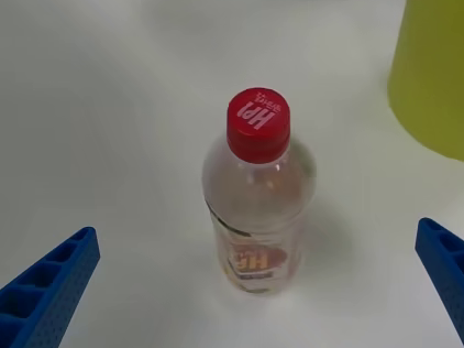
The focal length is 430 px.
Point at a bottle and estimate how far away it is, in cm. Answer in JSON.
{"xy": [257, 193], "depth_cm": 22.8}
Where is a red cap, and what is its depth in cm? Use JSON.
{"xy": [255, 124], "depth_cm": 20.0}
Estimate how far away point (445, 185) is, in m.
0.421
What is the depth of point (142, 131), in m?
0.452
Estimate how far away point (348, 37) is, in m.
0.541
